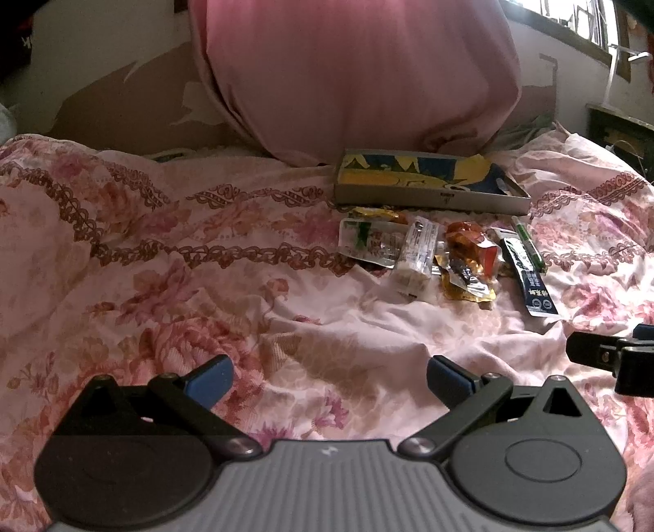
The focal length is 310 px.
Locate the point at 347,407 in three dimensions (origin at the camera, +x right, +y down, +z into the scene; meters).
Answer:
(0.013, 0.097, 0.224)

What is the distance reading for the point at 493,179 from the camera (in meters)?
0.568

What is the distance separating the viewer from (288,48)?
59.9cm

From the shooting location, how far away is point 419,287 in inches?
12.10

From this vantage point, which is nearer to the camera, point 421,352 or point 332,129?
point 421,352

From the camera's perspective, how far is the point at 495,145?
74.2cm

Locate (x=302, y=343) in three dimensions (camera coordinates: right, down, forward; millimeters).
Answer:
(-23, 49, 244)

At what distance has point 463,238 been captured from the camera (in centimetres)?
36.9

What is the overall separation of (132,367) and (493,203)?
0.553 meters

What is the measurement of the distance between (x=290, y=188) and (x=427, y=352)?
40.0 centimetres

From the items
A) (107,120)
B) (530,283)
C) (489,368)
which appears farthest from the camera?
(107,120)

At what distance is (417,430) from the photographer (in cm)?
20.3

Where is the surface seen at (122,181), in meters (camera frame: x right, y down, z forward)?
(-0.396, -0.193, 0.452)

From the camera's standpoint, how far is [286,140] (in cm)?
68.6

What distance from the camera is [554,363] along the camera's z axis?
23.3 centimetres

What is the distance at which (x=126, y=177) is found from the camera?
46.2 centimetres

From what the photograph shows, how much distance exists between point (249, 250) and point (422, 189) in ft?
0.926

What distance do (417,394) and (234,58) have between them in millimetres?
789

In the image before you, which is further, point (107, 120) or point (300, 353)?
point (107, 120)

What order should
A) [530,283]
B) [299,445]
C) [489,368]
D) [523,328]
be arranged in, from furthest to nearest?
1. [530,283]
2. [523,328]
3. [489,368]
4. [299,445]

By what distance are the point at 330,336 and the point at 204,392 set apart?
14.6 centimetres

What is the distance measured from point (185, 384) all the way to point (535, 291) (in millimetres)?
344
